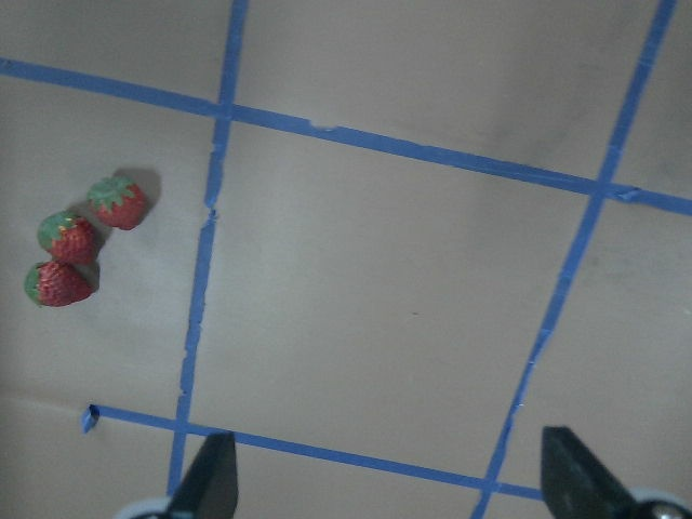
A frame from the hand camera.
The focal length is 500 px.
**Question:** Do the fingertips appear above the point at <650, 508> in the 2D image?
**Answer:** Yes.

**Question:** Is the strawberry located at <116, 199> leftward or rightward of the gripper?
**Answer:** Left.

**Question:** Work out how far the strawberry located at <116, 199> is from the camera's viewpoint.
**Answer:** Roughly 301 millimetres.

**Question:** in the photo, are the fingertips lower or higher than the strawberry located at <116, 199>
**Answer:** Lower.

